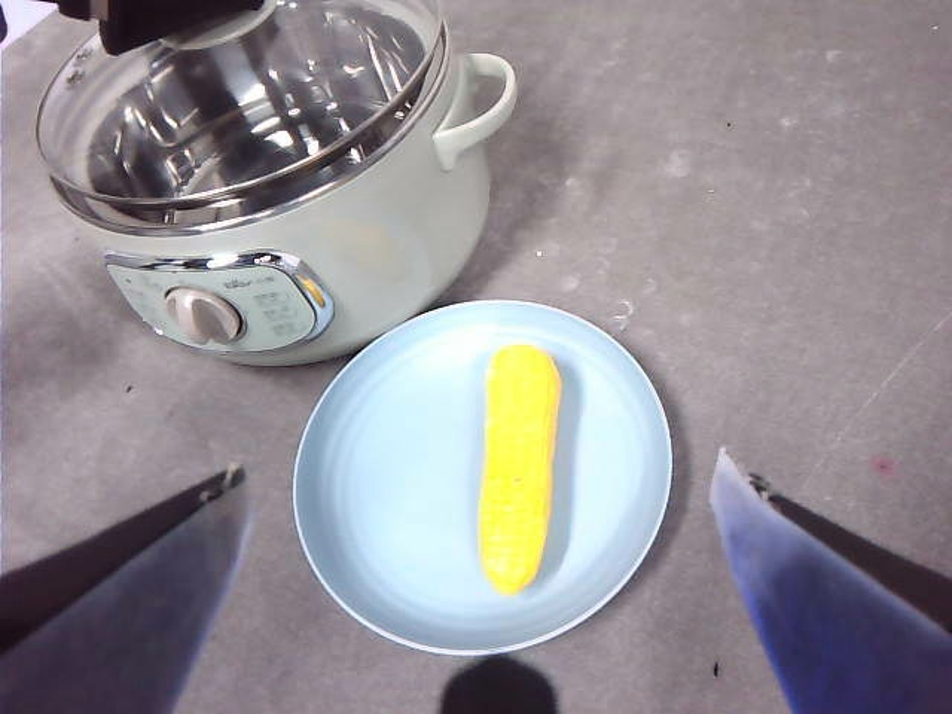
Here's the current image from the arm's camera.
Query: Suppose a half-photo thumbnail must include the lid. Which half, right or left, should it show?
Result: left
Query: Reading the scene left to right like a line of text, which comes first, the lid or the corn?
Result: the lid
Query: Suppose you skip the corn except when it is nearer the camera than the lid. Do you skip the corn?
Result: no
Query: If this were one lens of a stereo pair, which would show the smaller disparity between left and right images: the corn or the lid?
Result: the lid
